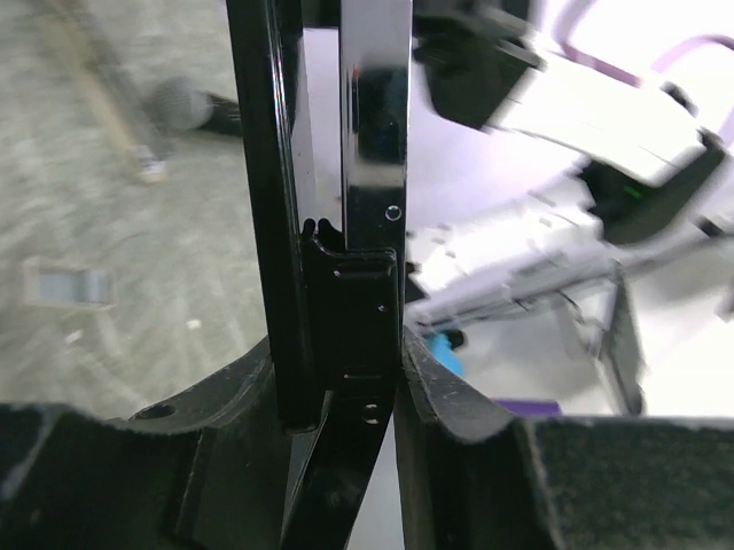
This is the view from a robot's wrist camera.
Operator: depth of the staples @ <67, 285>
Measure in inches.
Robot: 12.2 in
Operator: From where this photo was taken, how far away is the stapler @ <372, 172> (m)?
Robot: 0.097 m
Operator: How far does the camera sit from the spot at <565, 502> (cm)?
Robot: 3.1 cm
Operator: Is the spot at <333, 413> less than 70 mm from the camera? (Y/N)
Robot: N
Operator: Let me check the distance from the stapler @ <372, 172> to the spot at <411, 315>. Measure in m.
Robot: 0.817 m
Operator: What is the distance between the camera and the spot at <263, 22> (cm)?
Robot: 8.3 cm
